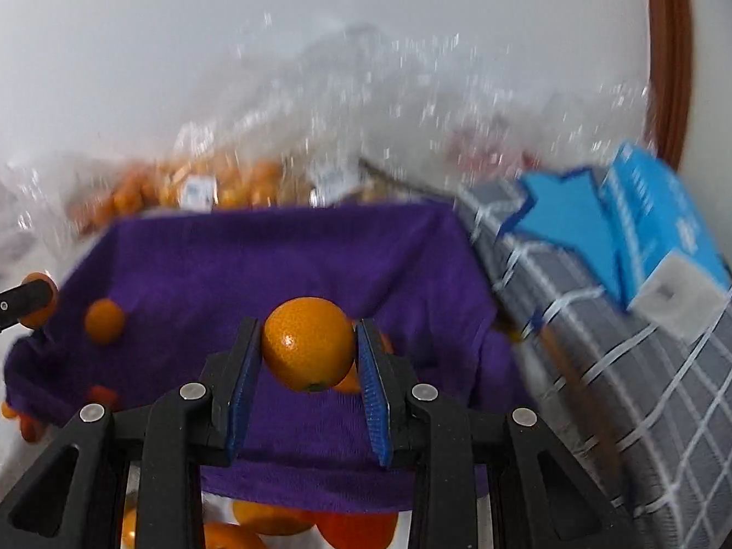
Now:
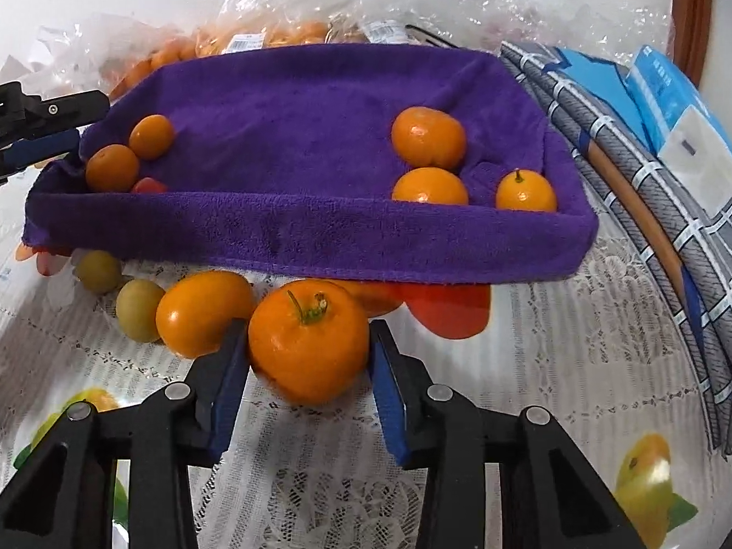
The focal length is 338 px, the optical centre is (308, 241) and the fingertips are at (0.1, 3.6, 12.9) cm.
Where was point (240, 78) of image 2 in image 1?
[189, 244]
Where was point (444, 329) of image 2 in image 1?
[348, 547]
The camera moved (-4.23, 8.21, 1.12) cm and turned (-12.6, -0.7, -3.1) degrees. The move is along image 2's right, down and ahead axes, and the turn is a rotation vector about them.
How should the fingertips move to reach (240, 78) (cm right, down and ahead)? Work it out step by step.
Match in image 1: (189, 244)
Lens distortion: too large to triangulate
Depth by eye ≈ 28.6 cm
Right of the camera ≈ -6.4 cm
Down from the camera ≈ -15.3 cm
From the fingertips = (right, down, depth) - fingertips = (-6.4, -15.3, 28.6) - (0.1, 3.6, 12.9) = (-6.5, -18.9, 15.7) cm
Between the fingers? no
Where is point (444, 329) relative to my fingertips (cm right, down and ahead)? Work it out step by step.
Match in image 1: (348, 547)
Lens distortion: significant, but it mostly cancels in the depth
Without the rotation = (348, 547) rotated by (12.6, 0.7, 3.1) degrees = (334, 434)
Shift in x = 334 - 444 = -110 px
Pixels from centre = 334 - 308 = 26 px
Depth = (focal length × move right - pixels from centre × move ahead) / shift = (338 × (-4.23) - 26 × 1.12) / (-110) = (-1429.74 - 29.12) / (-110) = -1458.86 / (-110) = 13.3 cm
Right of the camera ≈ 5.8 cm
Down from the camera ≈ 3.7 cm
From the fingertips = (right, down, depth) - fingertips = (5.8, 3.7, 13.3) - (0.1, 3.6, 12.9) = (5.7, 0.1, 0.4) cm
Between the fingers? no
